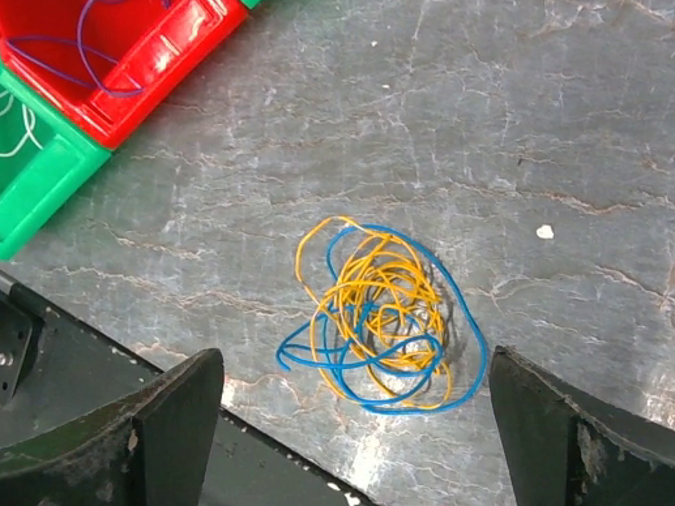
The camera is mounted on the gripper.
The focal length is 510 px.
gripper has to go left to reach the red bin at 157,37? Yep.
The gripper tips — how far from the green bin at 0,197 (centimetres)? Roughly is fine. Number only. 30
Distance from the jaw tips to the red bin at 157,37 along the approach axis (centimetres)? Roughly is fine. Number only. 21
